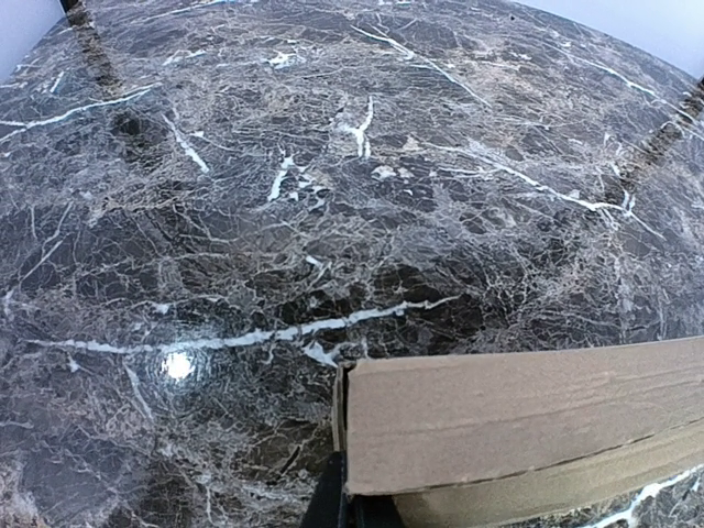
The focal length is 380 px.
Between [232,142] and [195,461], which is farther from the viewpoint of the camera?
[232,142]

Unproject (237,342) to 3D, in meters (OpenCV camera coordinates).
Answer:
(-0.058, 0.042, 0.199)

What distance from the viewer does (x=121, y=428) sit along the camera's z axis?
17.2 cm

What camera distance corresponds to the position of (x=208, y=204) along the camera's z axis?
0.777 feet

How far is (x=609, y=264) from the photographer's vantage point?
0.231 m

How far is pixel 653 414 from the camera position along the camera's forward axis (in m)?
0.077

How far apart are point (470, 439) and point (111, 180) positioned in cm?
28.2

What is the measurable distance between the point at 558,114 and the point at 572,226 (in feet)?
0.432

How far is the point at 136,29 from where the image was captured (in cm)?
34.5

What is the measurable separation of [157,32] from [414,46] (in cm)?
28.6

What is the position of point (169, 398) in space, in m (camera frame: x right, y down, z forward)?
(-0.094, 0.072, 0.182)

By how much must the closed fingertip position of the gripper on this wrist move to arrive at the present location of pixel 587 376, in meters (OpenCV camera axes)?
(0.073, -0.020, 0.004)

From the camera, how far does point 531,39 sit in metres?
0.364

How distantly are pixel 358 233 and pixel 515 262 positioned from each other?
104 millimetres

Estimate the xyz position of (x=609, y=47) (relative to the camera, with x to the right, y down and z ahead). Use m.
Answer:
(0.393, -0.320, 0.393)

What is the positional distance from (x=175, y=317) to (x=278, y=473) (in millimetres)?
104

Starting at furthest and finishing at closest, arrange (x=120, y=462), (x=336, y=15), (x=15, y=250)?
(x=336, y=15) > (x=15, y=250) > (x=120, y=462)

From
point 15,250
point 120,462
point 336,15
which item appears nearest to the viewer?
point 120,462

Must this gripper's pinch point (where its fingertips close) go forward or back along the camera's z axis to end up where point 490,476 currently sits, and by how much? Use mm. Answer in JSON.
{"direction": "back", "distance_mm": 23}

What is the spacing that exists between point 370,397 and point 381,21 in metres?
0.393

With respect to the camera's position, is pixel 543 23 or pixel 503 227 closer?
pixel 503 227

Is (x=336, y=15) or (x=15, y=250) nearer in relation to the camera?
(x=15, y=250)

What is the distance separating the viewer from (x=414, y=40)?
0.334 m

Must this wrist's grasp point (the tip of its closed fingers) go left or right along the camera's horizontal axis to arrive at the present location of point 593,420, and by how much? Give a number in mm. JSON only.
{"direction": "right", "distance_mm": 64}

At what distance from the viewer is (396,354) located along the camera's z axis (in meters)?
0.200

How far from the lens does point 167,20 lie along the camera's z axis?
350 mm

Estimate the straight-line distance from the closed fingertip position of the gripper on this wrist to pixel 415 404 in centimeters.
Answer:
2.4
